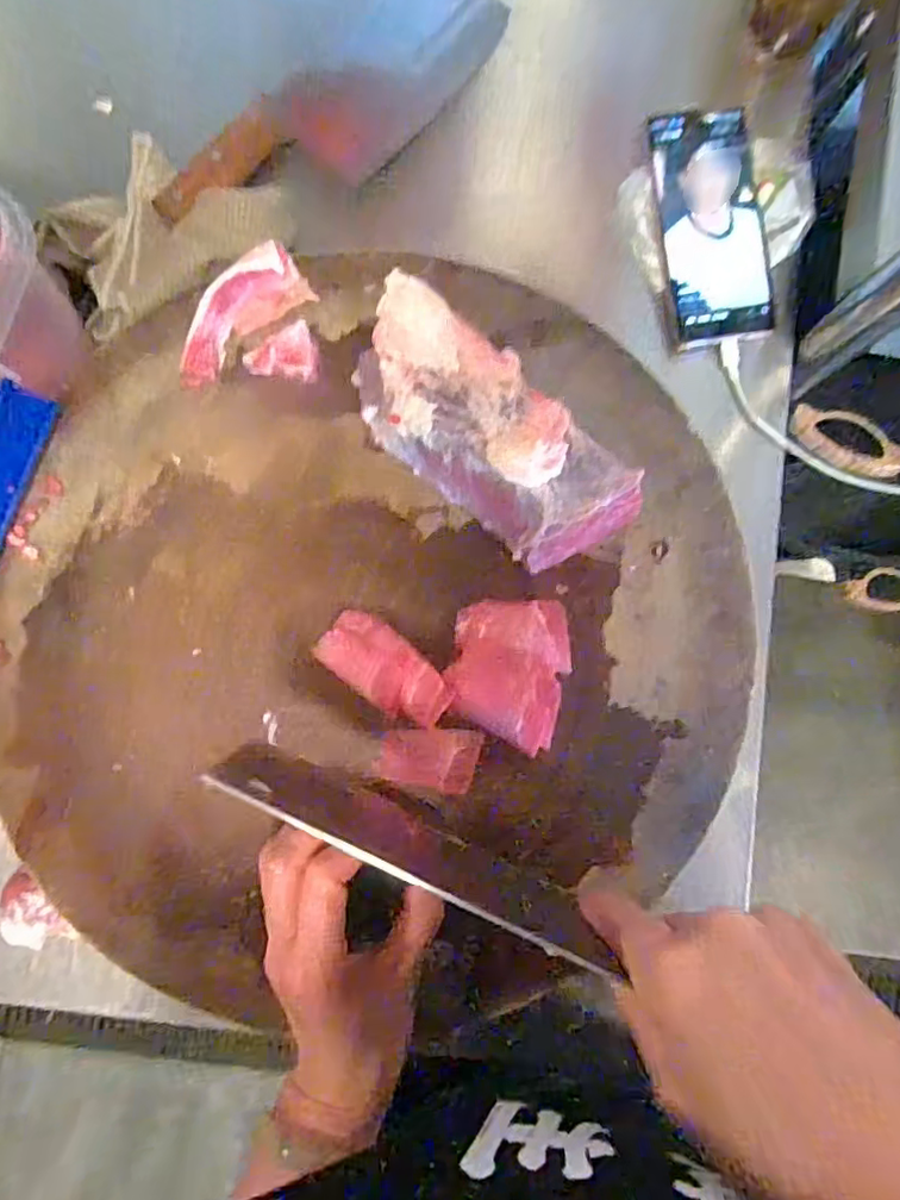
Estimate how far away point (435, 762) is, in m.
0.37
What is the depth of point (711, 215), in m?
0.48
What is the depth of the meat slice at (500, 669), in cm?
38.0
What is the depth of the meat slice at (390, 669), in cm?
37.4
